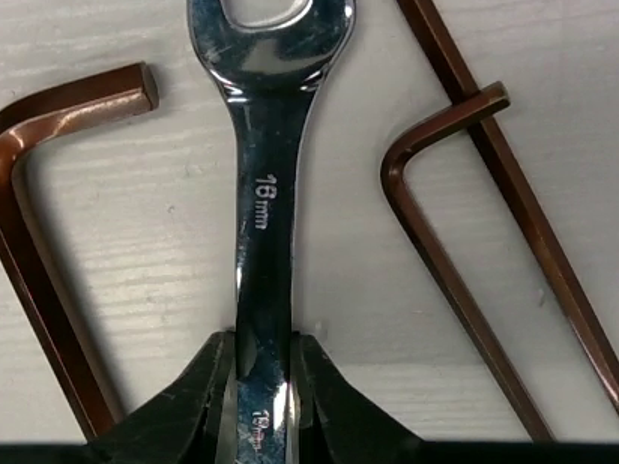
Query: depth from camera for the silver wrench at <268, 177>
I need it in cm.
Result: 12.9 centimeters
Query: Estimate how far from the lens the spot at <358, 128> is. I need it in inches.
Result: 5.0 inches
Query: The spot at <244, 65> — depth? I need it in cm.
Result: 12.1 centimeters
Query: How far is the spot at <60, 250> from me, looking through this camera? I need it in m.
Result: 0.136 meters
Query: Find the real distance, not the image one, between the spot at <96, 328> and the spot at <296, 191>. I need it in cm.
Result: 6.1 centimeters
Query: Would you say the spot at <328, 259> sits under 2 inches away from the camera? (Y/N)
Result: N
